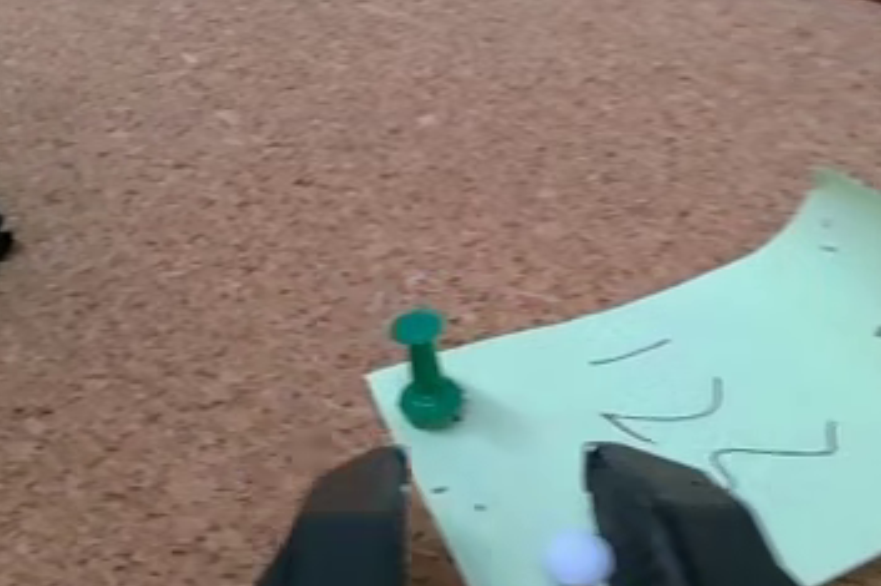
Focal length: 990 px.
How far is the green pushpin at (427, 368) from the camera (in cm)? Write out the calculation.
Real span: about 1.5 cm
Edges: (422, 310), (434, 429)
Apparent span = sqrt((434 - 422)^2 + (429 - 310)^2) = 120 px
Distance = focal length * real span / apparent span = 990 * 1.5 / 120 = 12.4 cm
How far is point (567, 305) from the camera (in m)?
0.14
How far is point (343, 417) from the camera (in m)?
0.12
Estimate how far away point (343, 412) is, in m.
0.12
